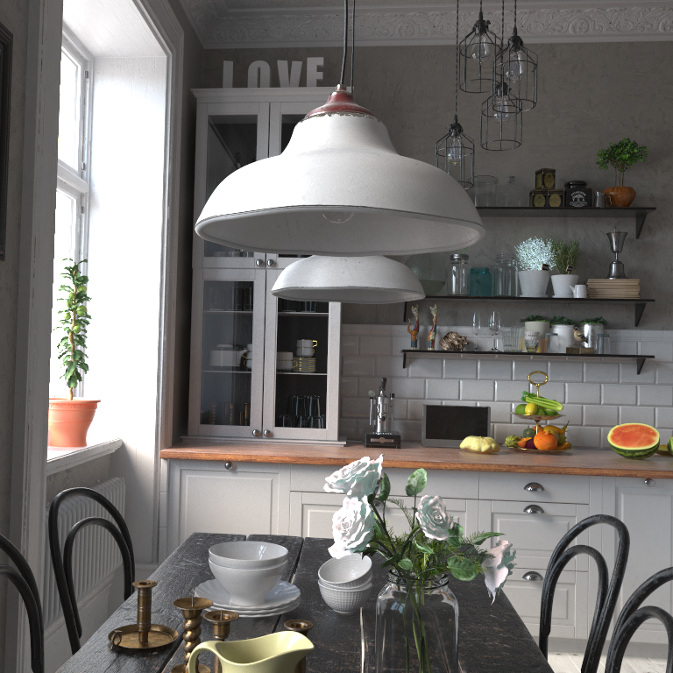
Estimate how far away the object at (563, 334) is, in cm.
429.6
